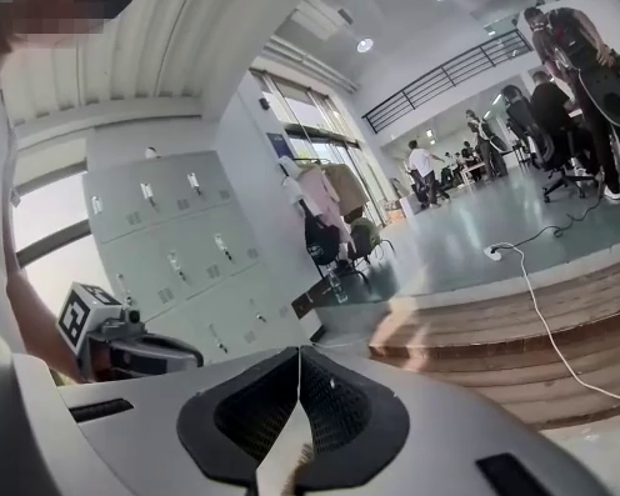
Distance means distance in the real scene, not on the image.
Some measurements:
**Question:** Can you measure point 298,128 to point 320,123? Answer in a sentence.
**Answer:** The distance from point 298,128 to point 320,123 is 1274 mm.

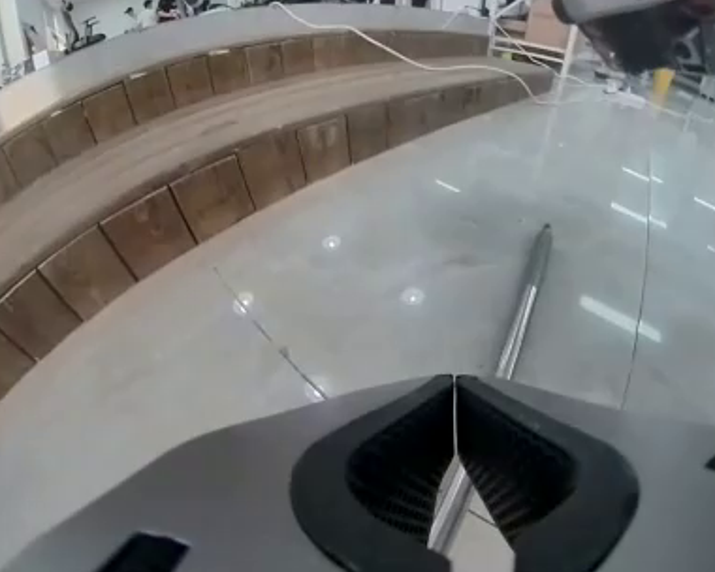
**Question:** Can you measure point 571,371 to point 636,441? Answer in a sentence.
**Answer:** The distance from point 571,371 to point 636,441 is 184 mm.

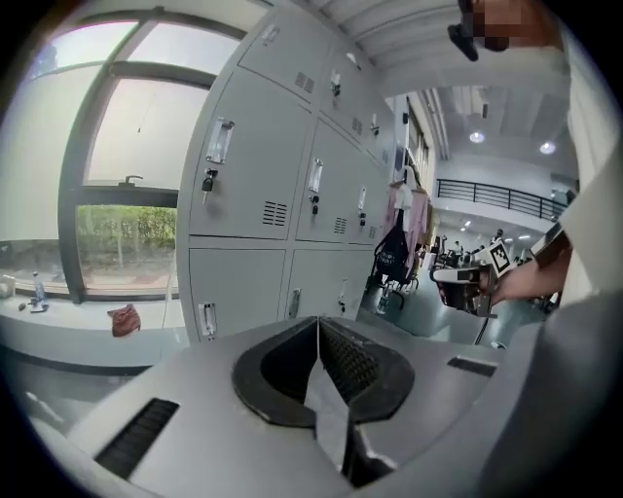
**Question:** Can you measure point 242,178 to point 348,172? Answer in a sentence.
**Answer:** The distance from point 242,178 to point 348,172 is 403 mm.

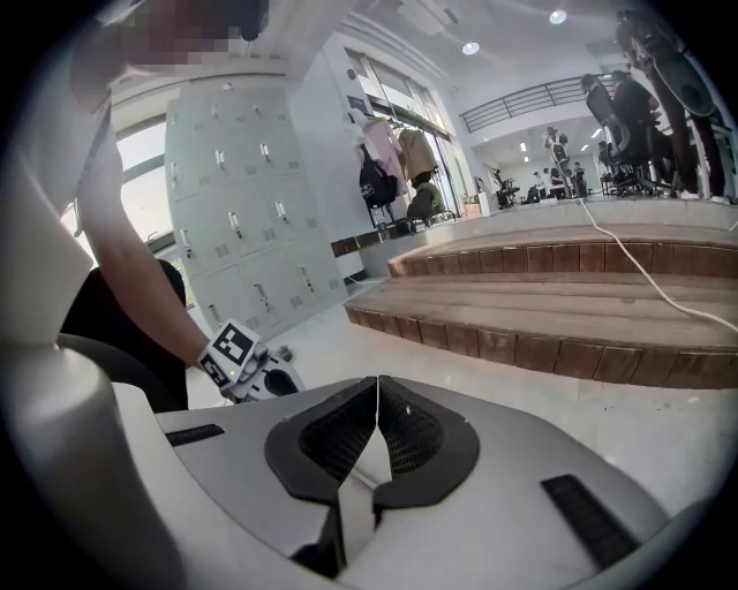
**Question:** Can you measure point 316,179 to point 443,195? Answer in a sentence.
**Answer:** The distance from point 316,179 to point 443,195 is 3275 mm.

